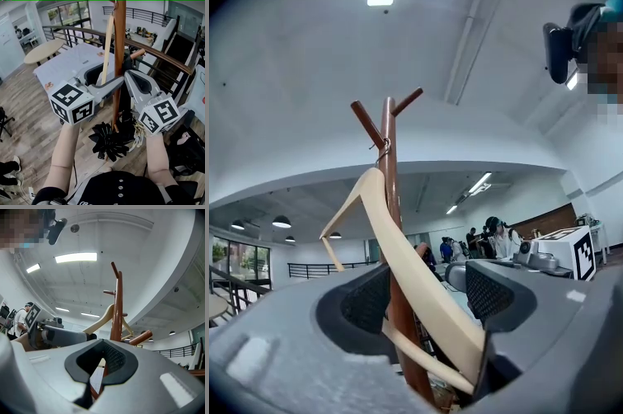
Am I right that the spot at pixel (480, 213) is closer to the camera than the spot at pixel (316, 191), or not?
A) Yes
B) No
B
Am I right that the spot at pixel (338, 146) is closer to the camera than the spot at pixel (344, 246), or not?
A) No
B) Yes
B
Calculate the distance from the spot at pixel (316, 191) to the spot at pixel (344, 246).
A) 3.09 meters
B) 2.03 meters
A
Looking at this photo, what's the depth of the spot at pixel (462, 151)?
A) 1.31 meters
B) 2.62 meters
A
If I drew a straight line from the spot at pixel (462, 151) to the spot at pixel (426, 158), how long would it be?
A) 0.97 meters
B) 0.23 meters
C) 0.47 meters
C
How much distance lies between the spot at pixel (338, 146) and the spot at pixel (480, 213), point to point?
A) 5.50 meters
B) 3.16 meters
A
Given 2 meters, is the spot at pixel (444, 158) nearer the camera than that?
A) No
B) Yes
B
